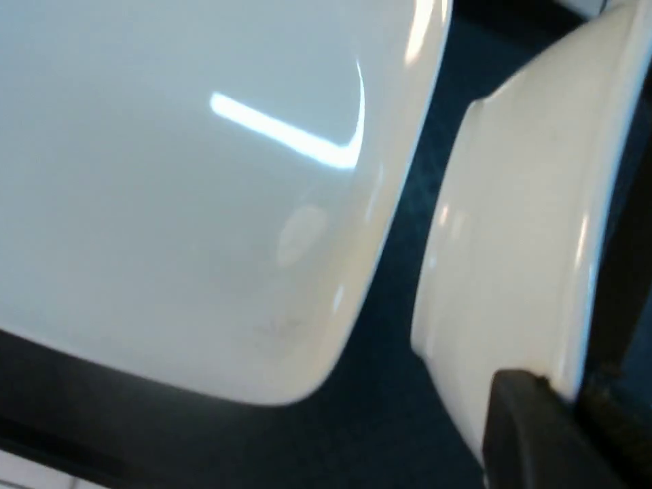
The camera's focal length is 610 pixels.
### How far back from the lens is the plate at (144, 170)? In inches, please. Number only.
11.4

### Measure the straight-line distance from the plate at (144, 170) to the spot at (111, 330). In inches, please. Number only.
3.1

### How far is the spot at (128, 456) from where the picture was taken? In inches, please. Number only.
11.8

